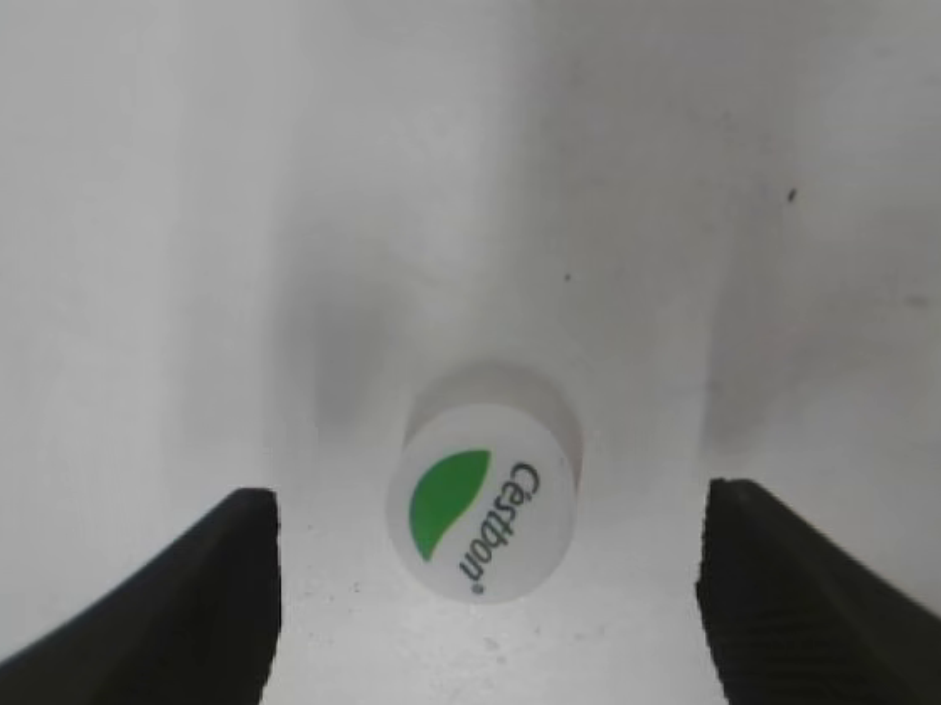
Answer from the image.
What distance along the pointing axis separates the jaws from the cap? [inches] Number only. 0.5
